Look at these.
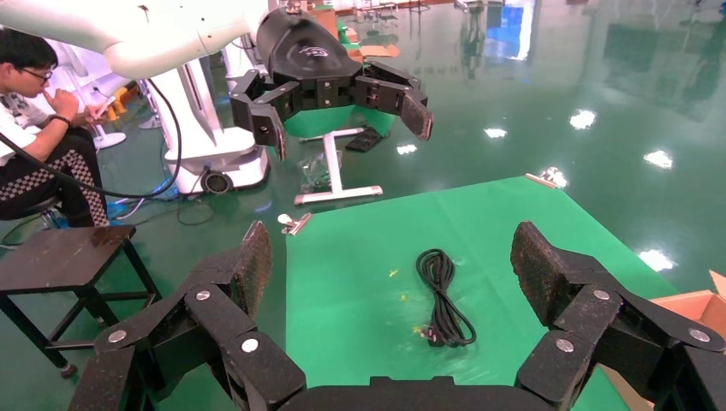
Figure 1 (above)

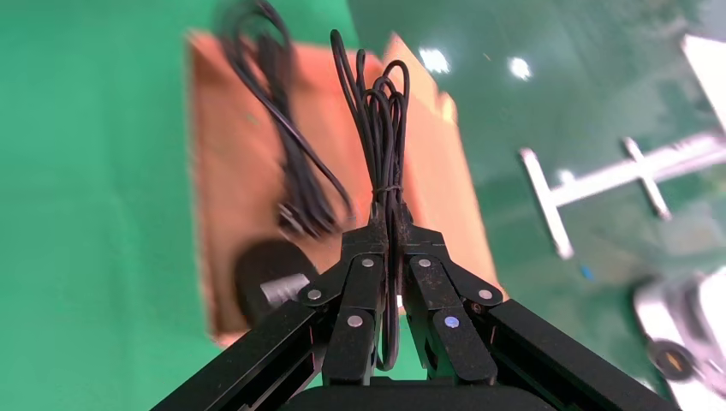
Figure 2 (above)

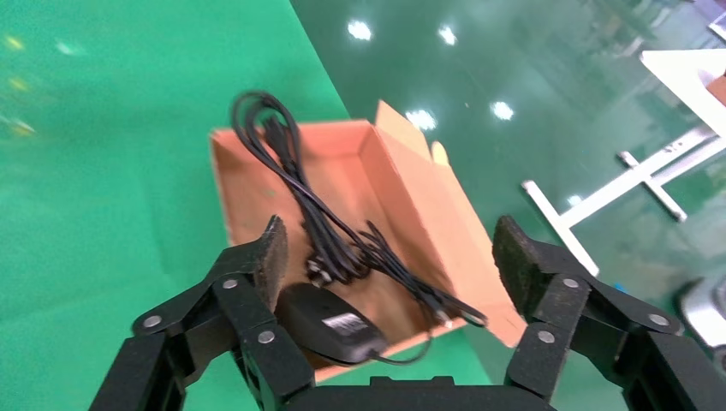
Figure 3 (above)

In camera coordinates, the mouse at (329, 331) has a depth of 0.24 m.
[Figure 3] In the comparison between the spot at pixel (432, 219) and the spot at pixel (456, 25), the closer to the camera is the spot at pixel (432, 219).
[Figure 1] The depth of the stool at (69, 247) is 1.23 m.
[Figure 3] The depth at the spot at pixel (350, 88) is 1.46 m.
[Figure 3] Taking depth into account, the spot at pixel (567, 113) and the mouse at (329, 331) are 2.17 m apart.
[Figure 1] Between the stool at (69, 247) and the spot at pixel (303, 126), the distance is 1.11 m.
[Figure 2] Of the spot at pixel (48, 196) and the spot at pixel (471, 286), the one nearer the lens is the spot at pixel (471, 286).
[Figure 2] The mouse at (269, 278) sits 0.30 m from the camera.
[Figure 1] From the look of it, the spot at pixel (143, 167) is 2.93 m from the camera.
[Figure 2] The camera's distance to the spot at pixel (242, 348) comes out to 0.08 m.
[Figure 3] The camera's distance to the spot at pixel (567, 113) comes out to 2.00 m.
